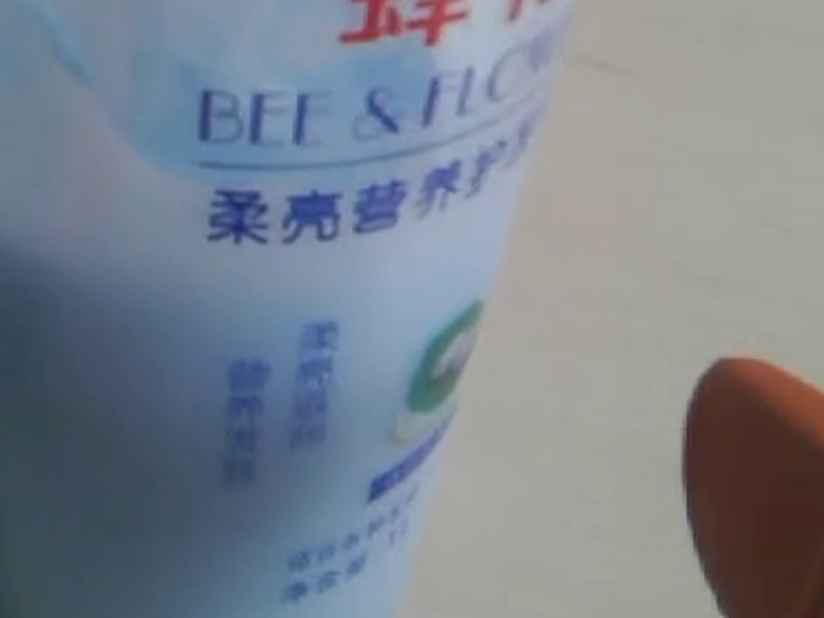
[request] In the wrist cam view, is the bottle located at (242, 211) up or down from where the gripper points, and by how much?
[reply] up 1.0 inches
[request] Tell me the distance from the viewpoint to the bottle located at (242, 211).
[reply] 4.7 inches
